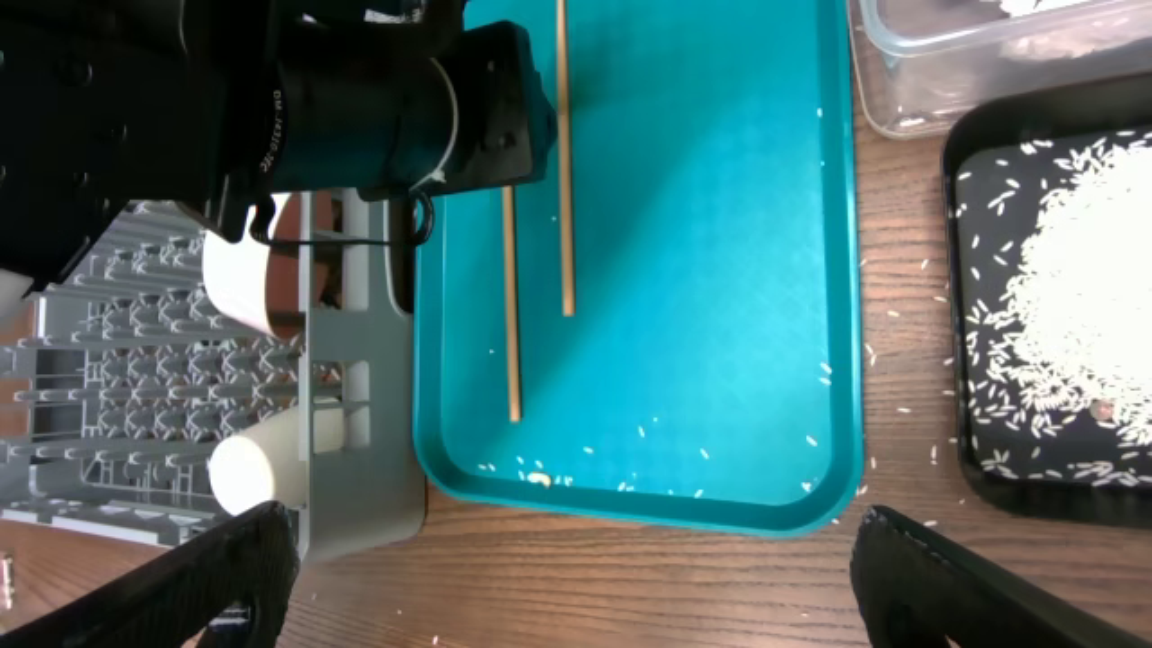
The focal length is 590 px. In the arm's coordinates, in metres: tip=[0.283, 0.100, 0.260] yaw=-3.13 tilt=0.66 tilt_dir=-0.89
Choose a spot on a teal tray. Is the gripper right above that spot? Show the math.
Teal tray: at (674, 377)
Spot straight below the gripper: (776, 413)
Offset right in the picture ~ -0.060 m
Offset up in the picture ~ 0.020 m
Picture right, in the arm's axes = (cos(yaw), sin(yaw)) = (cos(-3.13), sin(-3.13)) = (-1.000, -0.012)
Picture up, in the arm's axes = (-sin(yaw), cos(yaw)) = (0.012, -1.000)
Move = offset right * picture right + offset up * picture up = -0.060 * (-1.000, -0.012) + 0.020 * (0.012, -1.000) = (0.060, -0.019) m
Goal = tip + move = (0.283, 0.100) + (0.060, -0.019) = (0.343, 0.081) m
Distance to move = sqrt(0.060**2 + (-0.019)**2) = 0.063 m
Lined up (within 0.02 m)? 0.063 >= 0.02, so no
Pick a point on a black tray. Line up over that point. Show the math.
Black tray: at (1057, 114)
Spot straight below the gripper: (776, 413)
Offset right in the picture ~ 0.131 m
Offset up in the picture ~ 0.143 m
Picture right, in the arm's axes = (cos(yaw), sin(yaw)) = (cos(-3.13), sin(-3.13)) = (-1.000, -0.012)
Picture up, in the arm's axes = (-sin(yaw), cos(yaw)) = (0.012, -1.000)
Move = offset right * picture right + offset up * picture up = 0.131 * (-1.000, -0.012) + 0.143 * (0.012, -1.000) = (-0.129, -0.145) m
Goal = tip + move = (0.283, 0.100) + (-0.129, -0.145) = (0.154, -0.045) m
Distance to move = sqrt((-0.129)**2 + (-0.145)**2) = 0.194 m
Lined up to begin with (within 0.02 m)? 0.194 >= 0.02, so no
